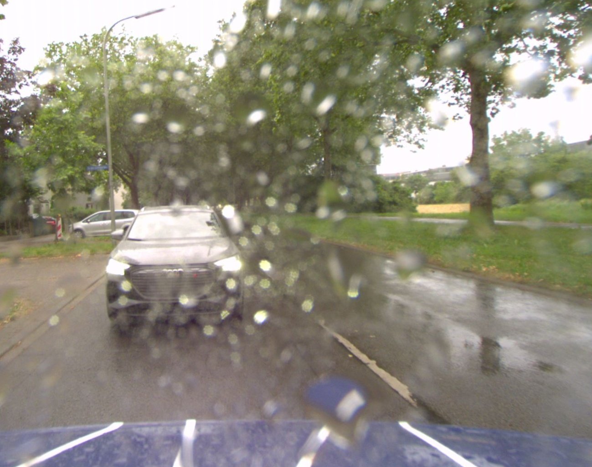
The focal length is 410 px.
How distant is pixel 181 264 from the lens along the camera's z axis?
507 centimetres

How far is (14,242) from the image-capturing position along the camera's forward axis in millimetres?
20889

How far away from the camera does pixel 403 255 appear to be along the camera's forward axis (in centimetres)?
1247

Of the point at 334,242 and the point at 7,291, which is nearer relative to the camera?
the point at 7,291

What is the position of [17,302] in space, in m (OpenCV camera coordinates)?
(-5.17, 1.31, 6.77)

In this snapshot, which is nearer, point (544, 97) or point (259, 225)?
point (544, 97)

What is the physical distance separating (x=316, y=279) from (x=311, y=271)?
1172 mm

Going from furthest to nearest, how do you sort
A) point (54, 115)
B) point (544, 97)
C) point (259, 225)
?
point (259, 225), point (544, 97), point (54, 115)

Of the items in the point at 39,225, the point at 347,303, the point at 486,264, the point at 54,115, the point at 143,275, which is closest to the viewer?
the point at 143,275

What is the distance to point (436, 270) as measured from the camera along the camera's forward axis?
10.6 meters

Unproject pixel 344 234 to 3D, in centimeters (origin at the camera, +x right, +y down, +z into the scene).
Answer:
(181, 0, 1921)

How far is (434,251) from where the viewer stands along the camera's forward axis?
41.0 feet

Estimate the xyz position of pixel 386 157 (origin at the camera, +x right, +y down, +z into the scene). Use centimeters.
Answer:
(800, -748, 4340)

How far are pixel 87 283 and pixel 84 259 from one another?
5.07m

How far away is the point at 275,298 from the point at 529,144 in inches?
3241

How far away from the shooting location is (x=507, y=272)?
929 cm

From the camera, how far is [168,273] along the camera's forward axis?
190 inches

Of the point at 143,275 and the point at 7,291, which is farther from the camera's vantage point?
the point at 7,291

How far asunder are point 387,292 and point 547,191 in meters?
49.0

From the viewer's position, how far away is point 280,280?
9.40 metres

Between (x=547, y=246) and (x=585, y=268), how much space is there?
7.02ft

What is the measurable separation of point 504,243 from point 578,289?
5.07m

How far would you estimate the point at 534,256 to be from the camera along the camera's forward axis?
34.5 feet
